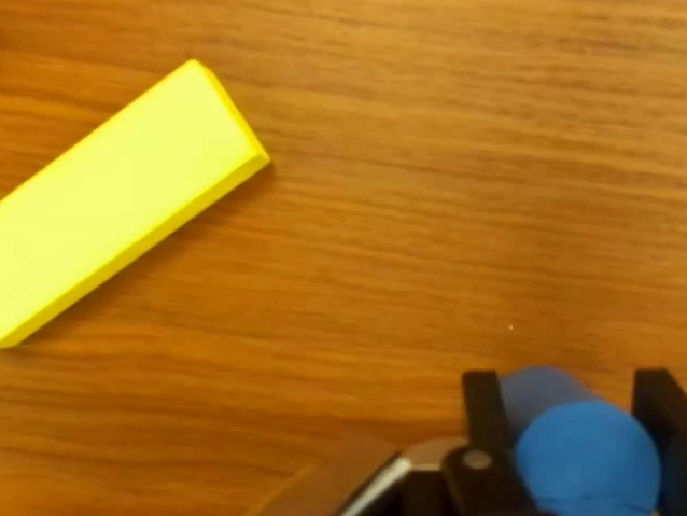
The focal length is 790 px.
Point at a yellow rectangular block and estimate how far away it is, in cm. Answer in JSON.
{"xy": [172, 151], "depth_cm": 20.8}
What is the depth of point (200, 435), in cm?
23.0
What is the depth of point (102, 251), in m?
0.211
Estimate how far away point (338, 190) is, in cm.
22.2
